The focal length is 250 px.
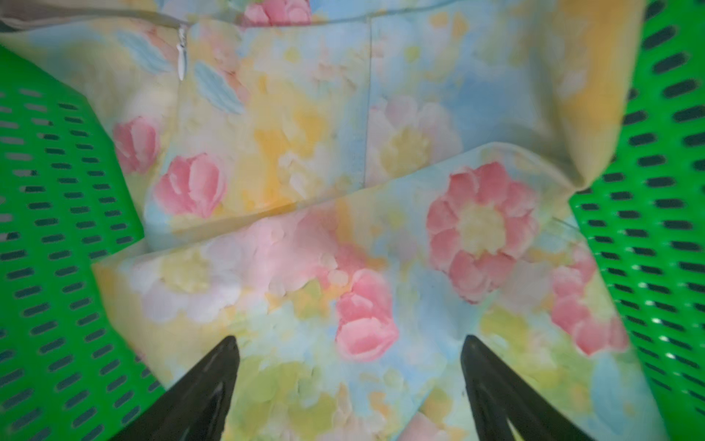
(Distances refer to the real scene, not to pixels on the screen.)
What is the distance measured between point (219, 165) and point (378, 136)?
87mm

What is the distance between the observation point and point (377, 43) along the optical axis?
13.2 centimetres

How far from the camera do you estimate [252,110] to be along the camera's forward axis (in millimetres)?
136

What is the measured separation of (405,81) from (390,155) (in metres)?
0.037

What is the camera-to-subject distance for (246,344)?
0.120 m

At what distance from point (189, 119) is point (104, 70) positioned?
0.055m

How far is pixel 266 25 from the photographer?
0.457 ft

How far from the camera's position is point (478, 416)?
0.086 m

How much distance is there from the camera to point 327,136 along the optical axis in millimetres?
135

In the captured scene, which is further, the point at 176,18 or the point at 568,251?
the point at 176,18

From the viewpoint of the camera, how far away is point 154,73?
134 mm

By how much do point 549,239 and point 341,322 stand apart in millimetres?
107

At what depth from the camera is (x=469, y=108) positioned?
0.413ft

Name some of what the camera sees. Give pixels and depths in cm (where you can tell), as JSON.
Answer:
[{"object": "green basket", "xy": [57, 228]}, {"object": "floral skirt", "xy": [304, 172], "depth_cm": 13.7}]

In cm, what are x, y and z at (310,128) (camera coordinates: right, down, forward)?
(-2.2, -4.4, 13.6)

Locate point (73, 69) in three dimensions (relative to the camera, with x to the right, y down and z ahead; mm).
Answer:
(-150, -74, 134)
